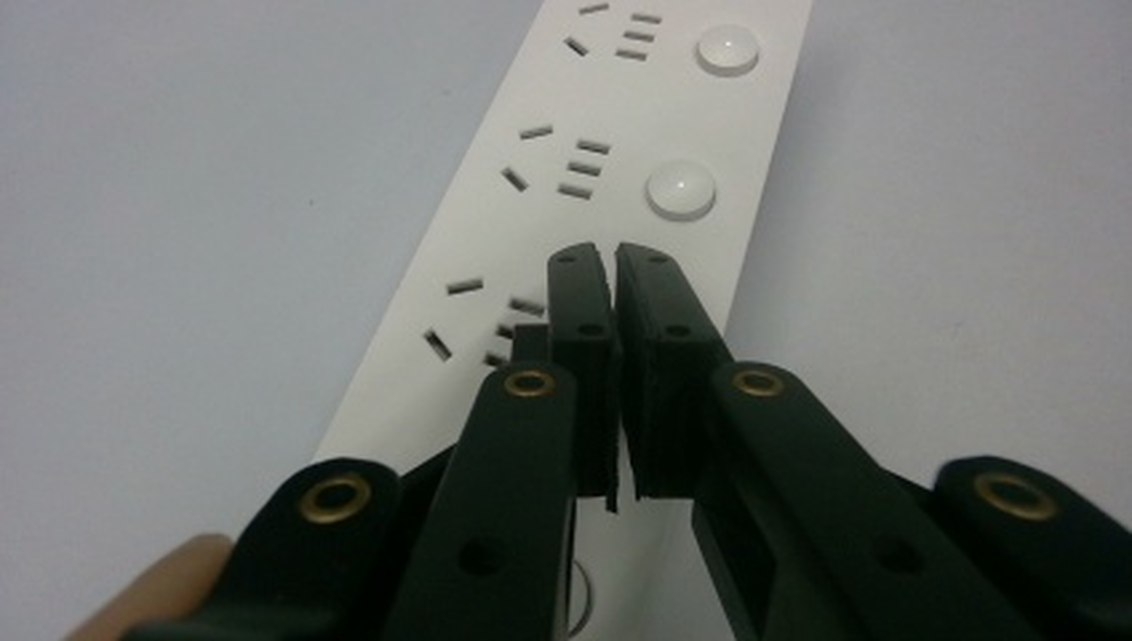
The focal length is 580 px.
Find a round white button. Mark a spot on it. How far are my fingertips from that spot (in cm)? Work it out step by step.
Where the fingertips would meet: pixel (618, 353), depth ~ 11.2 cm
Round white button: pixel (682, 182), depth ~ 12.5 cm
Forward = object depth - fingertip depth = 12.5 - 11.2 = 1.3 cm
Right of the fingertips ~ 1.5 cm
Down from the fingertips ~ -3.6 cm
Total distance = sqrt(forward**2 + right**2 + down**2) = sqrt(1.3**2 + 1.5**2 + (-3.6)**2) = 4.1 cm
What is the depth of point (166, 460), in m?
0.145
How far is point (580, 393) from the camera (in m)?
0.082
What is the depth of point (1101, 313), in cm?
13.6
